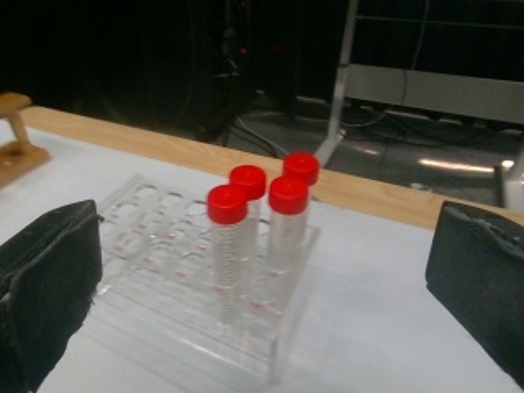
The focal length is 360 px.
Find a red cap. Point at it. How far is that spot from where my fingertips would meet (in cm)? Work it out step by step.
Where the fingertips would meet: at (255, 216), depth ≈ 11.2 cm
Red cap: at (226, 200), depth ≈ 17.4 cm
Ahead = object depth - fingertip depth = 17.4 - 11.2 = 6.2 cm
Right of the fingertips ≈ -0.9 cm
Down from the fingertips ≈ -0.4 cm
Straight-line distance = √(ahead² + right² + down²) = √(6.2² + (-0.9)² + (-0.4)²) = 6.3 cm
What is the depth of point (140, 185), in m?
0.285
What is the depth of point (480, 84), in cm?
133.7
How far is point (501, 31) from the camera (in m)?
1.492
